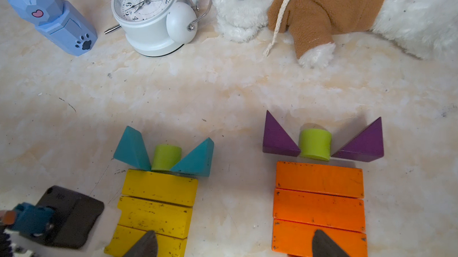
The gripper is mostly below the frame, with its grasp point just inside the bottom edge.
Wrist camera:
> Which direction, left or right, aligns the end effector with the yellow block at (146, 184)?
Easy: left.
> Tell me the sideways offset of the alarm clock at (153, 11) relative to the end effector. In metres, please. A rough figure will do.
0.11 metres to the left, roughly.
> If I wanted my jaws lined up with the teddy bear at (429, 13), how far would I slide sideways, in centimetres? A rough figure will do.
Approximately 21 centimetres to the right.
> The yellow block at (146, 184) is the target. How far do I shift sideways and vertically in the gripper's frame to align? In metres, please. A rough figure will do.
You'd move 0.11 metres to the left and 0.07 metres down.
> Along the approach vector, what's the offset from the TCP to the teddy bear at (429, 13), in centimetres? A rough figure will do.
Looks like 17 centimetres.
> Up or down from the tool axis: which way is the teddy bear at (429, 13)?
For pointing at the teddy bear at (429, 13), the required vertical shift in gripper coordinates is up.
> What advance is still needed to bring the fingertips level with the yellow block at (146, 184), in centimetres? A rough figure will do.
12 centimetres from the fingertips.
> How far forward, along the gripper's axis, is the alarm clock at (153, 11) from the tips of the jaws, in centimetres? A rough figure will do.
25 centimetres forward.
